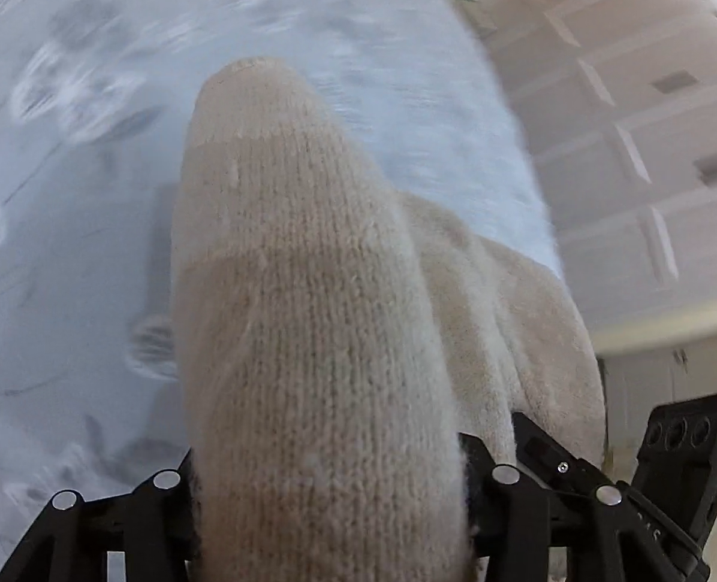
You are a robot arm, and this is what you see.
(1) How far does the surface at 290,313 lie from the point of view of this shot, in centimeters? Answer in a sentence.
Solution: From the viewpoint of this photo, the surface at 290,313 is 8 cm away.
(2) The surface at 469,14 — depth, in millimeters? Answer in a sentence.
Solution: The estimated depth of the surface at 469,14 from the camera is 1688 mm.
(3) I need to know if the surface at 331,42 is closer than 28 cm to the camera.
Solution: no
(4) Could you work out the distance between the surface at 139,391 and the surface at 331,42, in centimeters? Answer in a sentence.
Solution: Between the surface at 139,391 and the surface at 331,42, the distance is 51 cm.
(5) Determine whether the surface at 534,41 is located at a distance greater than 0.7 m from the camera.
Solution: yes
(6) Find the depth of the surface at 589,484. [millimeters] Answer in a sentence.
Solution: The surface at 589,484 sits 111 mm from the camera.
